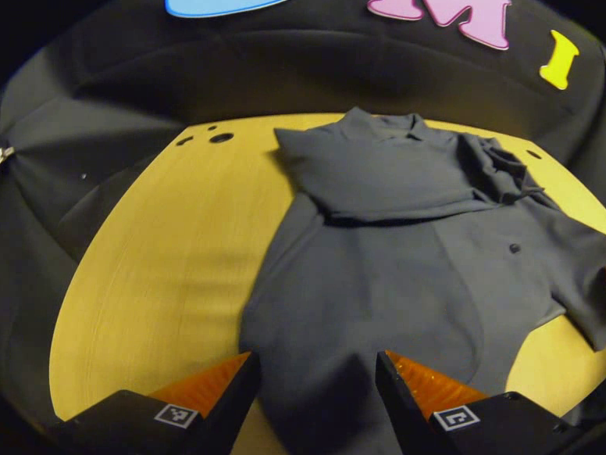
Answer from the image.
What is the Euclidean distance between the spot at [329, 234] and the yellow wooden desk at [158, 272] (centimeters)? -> ~18.9 cm.
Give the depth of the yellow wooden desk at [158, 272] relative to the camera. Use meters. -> ~0.233 m.
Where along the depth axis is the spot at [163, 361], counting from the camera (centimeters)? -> ~15.8 cm.
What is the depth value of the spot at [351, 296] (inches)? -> ~7.5 in.
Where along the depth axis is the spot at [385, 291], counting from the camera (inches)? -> ~7.5 in.
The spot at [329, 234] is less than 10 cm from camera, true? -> No.
